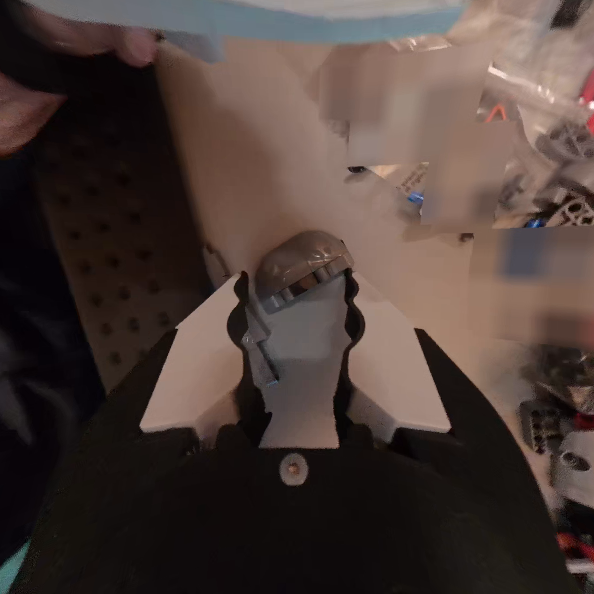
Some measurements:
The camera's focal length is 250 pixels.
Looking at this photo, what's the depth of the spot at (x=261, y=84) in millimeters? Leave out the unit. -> 145
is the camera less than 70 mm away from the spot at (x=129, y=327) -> no
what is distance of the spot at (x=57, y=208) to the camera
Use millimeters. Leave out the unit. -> 157
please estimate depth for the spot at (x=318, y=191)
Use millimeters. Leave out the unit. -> 150
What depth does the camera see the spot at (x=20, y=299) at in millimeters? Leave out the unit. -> 221
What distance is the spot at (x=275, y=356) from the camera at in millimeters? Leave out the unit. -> 172
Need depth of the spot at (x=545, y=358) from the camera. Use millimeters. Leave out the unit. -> 138
